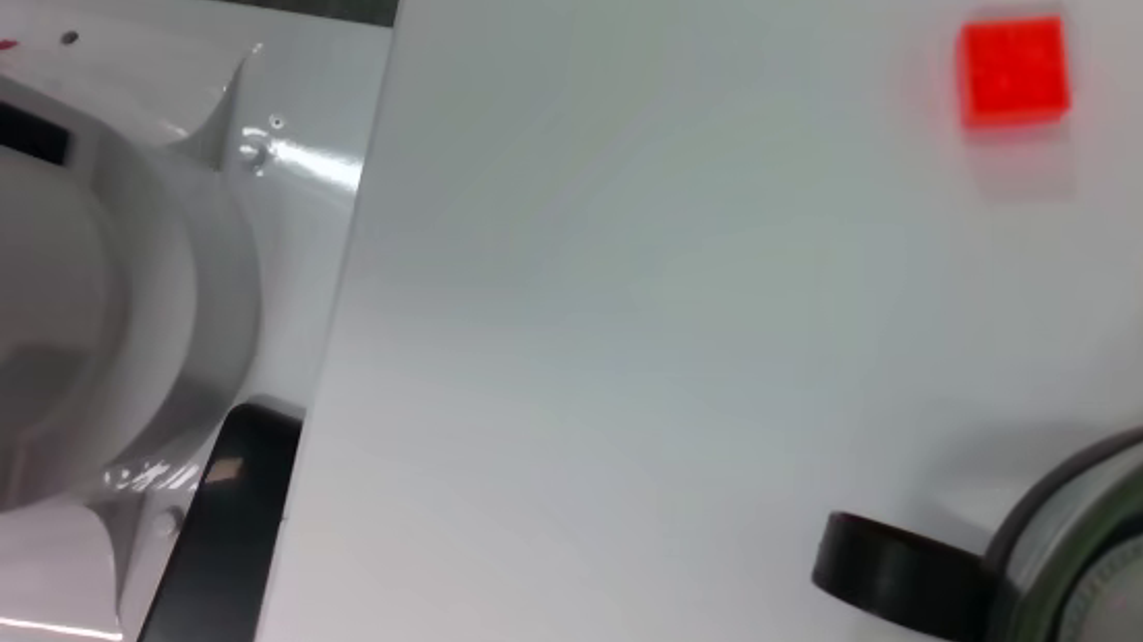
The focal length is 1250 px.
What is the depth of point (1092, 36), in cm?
22.2
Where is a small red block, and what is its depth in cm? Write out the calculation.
Location: (1015, 71)
Opposite edges: (1008, 18), (1017, 133)
Apparent span = sqrt((1017 - 1008)^2 + (133 - 18)^2) = 115 px
Real span ≈ 2.1 cm
Depth = focal length * real span / apparent span = 1250 * 2.1 / 115 = 22.8 cm
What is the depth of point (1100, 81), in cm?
22.0
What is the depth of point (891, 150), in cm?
22.1
